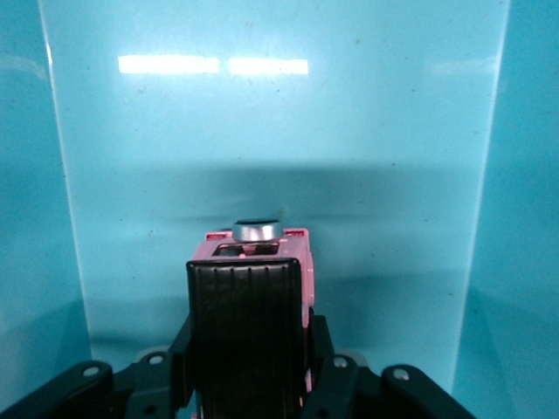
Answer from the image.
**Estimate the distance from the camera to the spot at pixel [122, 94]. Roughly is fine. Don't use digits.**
Sixteen centimetres.

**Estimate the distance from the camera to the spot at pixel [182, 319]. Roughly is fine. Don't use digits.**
Nineteen centimetres.

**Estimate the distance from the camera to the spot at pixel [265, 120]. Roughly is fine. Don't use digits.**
Seventeen centimetres.

